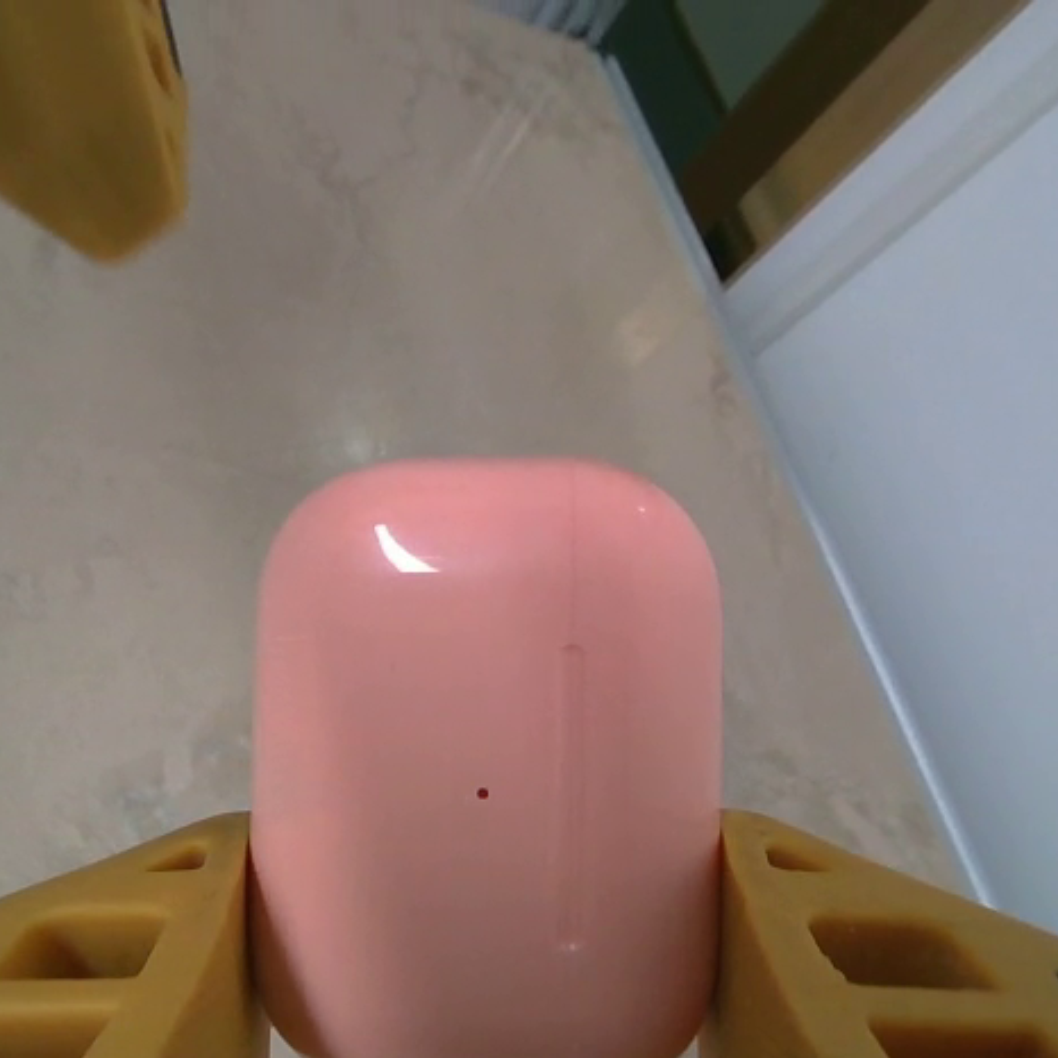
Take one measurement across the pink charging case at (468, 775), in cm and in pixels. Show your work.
Actual size ~ 4.3 cm
Opposite edges: (255, 775), (718, 775)
Apparent size = 718 - 255 = 463 px
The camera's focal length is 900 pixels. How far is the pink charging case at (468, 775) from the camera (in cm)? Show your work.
Distance from the camera = focal length * actual size / apparent size = 900 * 4.3 / 463 = 8.4 cm
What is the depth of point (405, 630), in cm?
7.7
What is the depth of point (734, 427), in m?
0.558
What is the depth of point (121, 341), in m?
0.371
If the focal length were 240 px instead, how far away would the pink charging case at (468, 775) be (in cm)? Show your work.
Distance from the camera = focal length * actual size / apparent size = 240 * 4.3 / 463 = 2.2 cm
